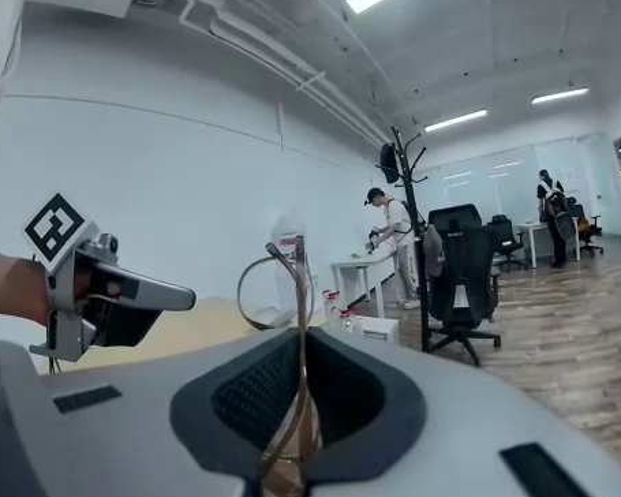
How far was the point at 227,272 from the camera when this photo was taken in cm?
153.2

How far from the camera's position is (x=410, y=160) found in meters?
4.66

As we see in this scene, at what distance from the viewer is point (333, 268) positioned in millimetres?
2653

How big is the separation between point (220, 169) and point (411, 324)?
2.43 meters

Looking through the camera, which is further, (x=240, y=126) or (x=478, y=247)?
(x=240, y=126)

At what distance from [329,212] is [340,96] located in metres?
1.49

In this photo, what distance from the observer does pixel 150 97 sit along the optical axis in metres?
1.05

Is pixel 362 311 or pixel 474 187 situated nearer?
pixel 362 311

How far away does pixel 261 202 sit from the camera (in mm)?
1843

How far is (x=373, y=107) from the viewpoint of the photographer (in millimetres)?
3107

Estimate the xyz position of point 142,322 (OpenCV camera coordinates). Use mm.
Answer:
(-177, 83, 179)

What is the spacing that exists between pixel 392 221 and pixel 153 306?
8.639 feet

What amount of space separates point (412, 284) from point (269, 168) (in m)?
2.26

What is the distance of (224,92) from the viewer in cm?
155.0

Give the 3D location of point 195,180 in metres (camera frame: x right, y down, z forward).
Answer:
(-0.861, -0.494, 1.369)

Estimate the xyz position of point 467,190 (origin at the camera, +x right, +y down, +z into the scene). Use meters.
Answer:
(3.486, -1.215, 3.812)

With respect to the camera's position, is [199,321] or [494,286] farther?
[494,286]

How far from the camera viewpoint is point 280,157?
6.822 ft

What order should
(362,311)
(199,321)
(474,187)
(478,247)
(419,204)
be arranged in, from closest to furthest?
(199,321) < (478,247) < (362,311) < (474,187) < (419,204)

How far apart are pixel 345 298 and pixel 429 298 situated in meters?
1.50

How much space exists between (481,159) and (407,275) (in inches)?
135.91

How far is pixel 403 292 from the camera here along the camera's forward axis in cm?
277.9

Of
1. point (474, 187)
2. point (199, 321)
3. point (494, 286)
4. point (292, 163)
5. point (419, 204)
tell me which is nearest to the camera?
point (199, 321)
